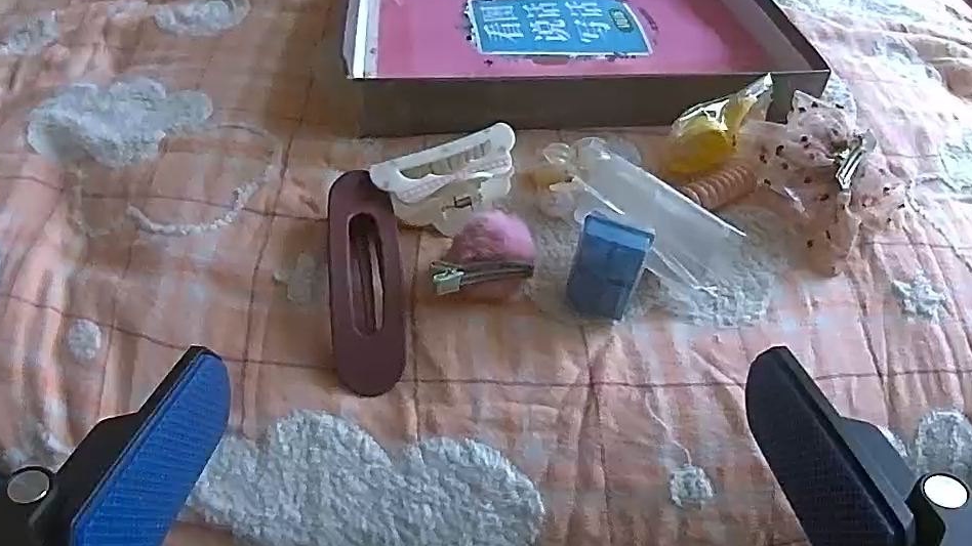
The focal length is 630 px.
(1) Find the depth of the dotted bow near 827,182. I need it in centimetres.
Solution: 30.5 centimetres.
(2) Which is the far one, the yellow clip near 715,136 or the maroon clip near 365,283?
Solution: Looks like the yellow clip.
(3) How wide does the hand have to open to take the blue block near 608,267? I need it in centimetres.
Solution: Close to 3.1 centimetres.
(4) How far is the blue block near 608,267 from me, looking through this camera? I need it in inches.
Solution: It's about 10.6 inches away.
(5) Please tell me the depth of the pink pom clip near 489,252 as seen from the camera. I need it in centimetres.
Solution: Roughly 27.3 centimetres.
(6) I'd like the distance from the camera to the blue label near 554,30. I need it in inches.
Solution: About 17.1 inches.
